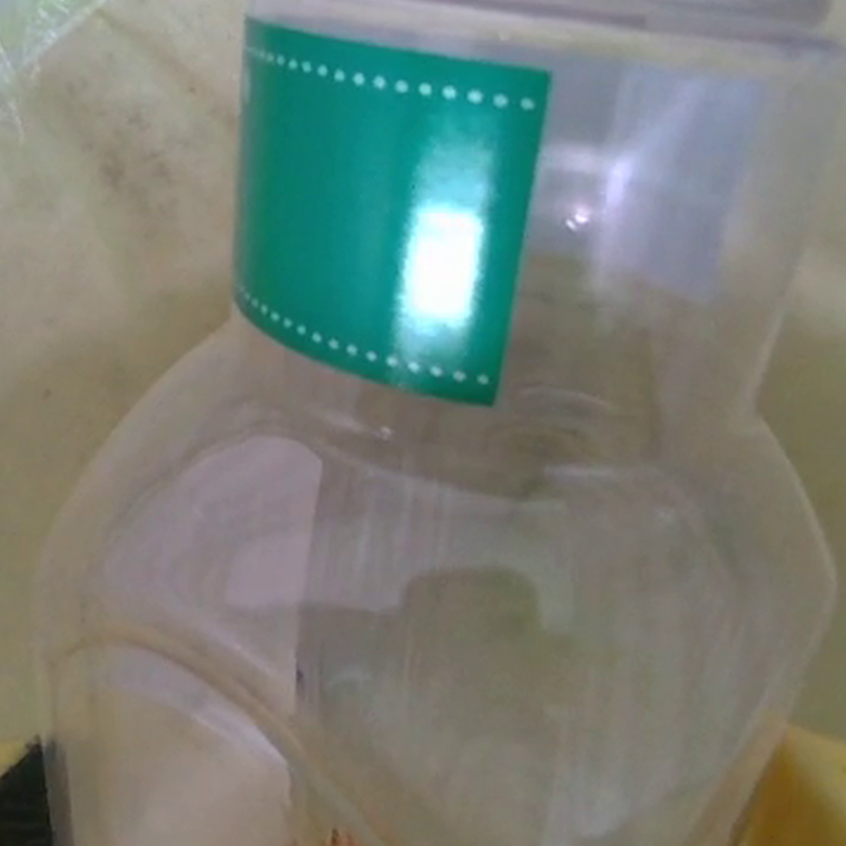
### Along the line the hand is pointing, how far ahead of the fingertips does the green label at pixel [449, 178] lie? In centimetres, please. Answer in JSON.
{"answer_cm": 2.4}

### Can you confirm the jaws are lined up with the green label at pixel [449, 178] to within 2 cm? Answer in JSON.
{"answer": false}

